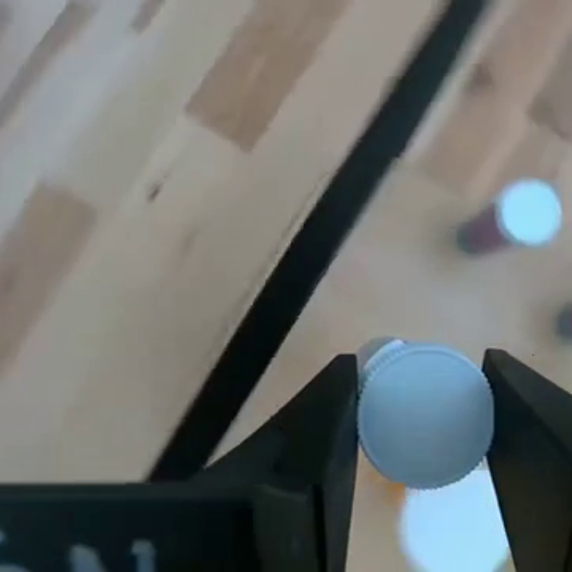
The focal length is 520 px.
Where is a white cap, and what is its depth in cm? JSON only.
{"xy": [426, 413], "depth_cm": 9.3}
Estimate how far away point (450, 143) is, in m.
0.32
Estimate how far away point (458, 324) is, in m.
0.27
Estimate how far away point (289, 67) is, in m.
0.31
